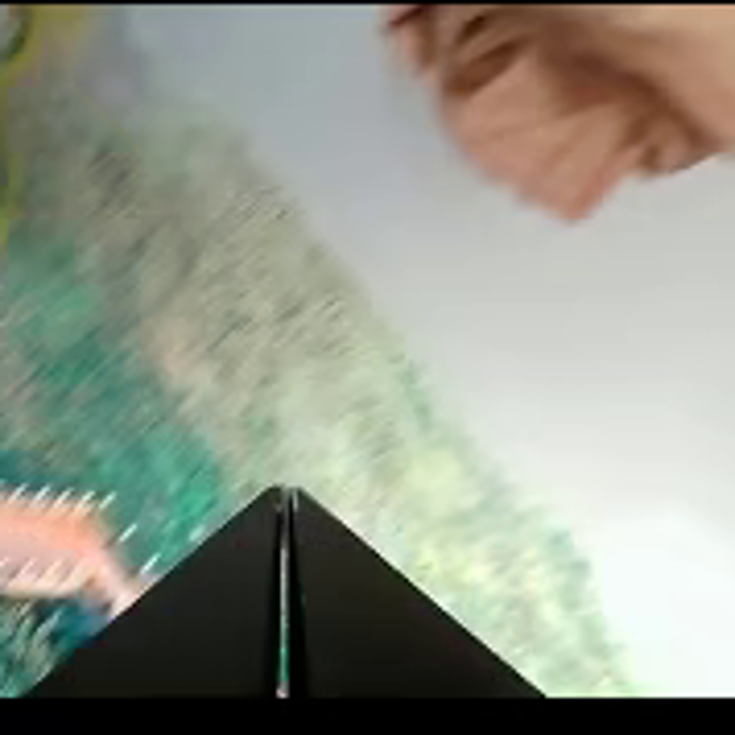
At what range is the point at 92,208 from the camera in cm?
59.8

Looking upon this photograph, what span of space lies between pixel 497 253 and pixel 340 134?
12.9cm

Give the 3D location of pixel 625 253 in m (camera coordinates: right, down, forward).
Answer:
(0.146, -0.065, 0.561)

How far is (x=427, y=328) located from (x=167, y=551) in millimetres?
194

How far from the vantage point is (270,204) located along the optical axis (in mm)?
596

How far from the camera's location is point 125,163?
2.028 feet

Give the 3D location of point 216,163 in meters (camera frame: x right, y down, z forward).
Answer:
(-0.098, -0.133, 0.613)

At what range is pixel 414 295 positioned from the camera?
561 millimetres

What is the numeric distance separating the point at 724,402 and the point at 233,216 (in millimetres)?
304

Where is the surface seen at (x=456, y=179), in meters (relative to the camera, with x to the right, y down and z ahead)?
(0.054, -0.115, 0.590)

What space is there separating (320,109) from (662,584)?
351 mm

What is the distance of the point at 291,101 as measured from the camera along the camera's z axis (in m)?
0.62

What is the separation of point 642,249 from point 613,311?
4.1 centimetres

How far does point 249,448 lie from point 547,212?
0.23 metres

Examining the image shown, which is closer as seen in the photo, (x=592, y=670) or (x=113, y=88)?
(x=592, y=670)

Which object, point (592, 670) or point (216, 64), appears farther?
point (216, 64)

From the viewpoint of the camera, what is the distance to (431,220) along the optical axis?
58.0cm

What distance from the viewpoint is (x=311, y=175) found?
60.1 centimetres

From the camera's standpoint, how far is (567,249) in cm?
56.7

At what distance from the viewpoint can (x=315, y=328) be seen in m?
0.56
